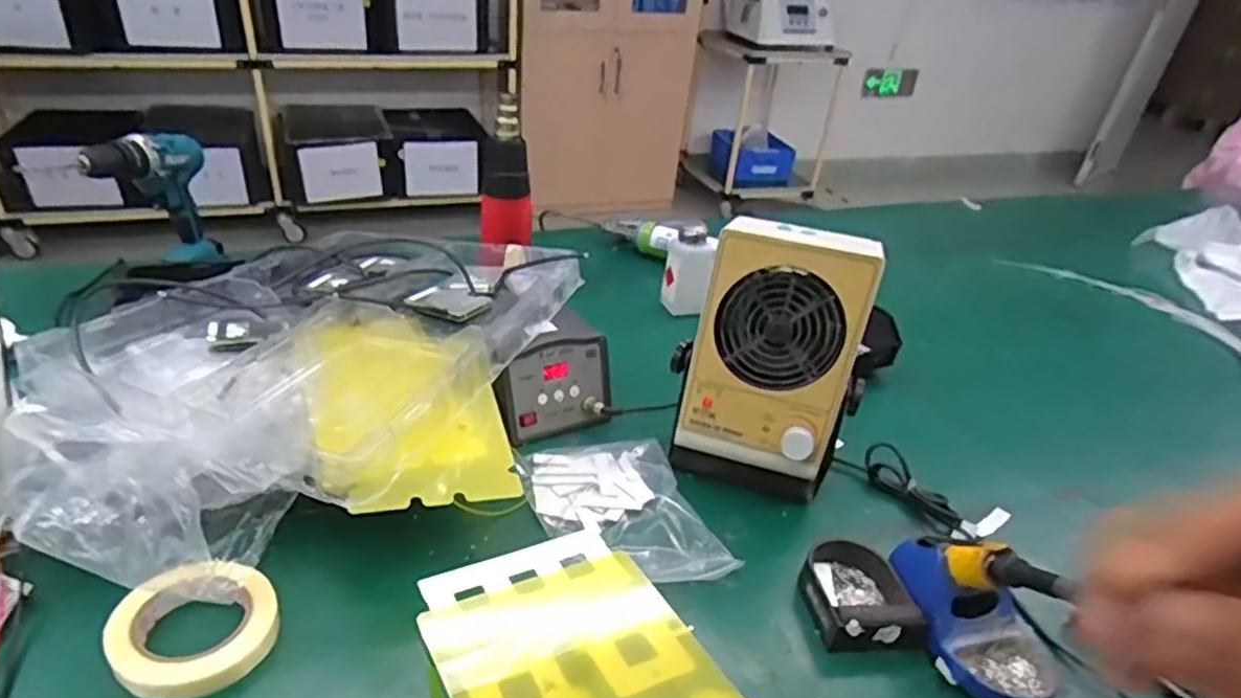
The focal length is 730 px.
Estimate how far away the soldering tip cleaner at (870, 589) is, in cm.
61.7
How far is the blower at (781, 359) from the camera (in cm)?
70.5
